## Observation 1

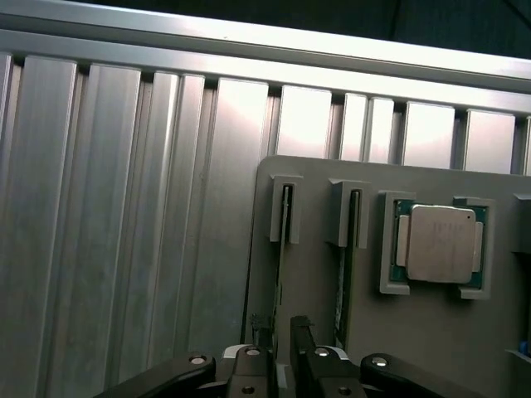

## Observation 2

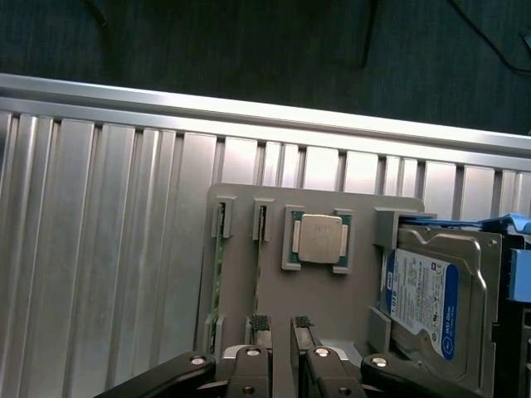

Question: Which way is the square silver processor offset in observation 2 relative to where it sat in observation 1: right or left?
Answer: left

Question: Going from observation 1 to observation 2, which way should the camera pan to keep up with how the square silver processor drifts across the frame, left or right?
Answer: left

